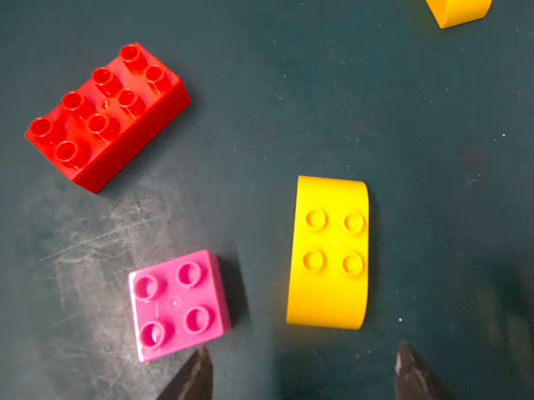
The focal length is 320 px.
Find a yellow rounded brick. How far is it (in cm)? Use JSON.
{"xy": [328, 250], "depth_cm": 13.3}
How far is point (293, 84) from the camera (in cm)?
17.9
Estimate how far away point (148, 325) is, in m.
0.12
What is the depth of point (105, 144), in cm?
14.4
